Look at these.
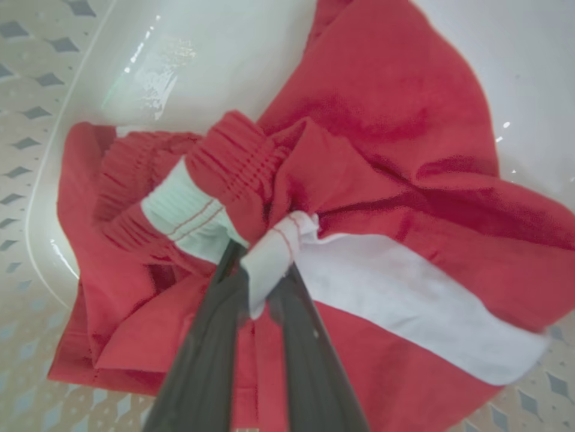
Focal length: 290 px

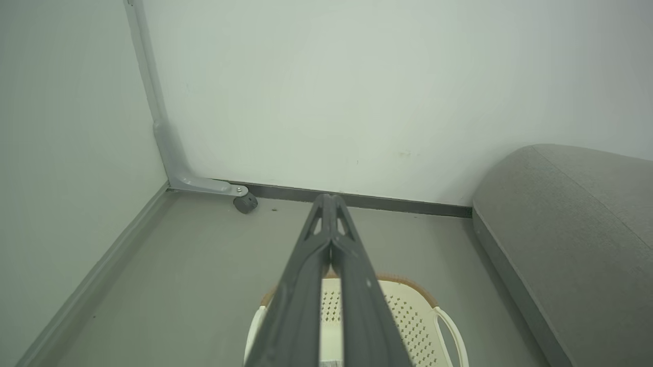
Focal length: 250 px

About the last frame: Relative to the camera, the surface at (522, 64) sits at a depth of 54.5 centimeters.
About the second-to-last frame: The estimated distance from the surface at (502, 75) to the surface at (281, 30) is 10.2 centimeters.
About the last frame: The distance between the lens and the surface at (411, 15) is 49.0 centimeters.
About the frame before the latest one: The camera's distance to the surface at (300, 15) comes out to 14.0 centimeters.
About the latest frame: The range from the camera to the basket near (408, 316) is 47.6 centimeters.
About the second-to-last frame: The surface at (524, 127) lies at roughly 14.3 centimeters from the camera.
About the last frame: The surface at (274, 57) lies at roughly 54.4 centimeters from the camera.
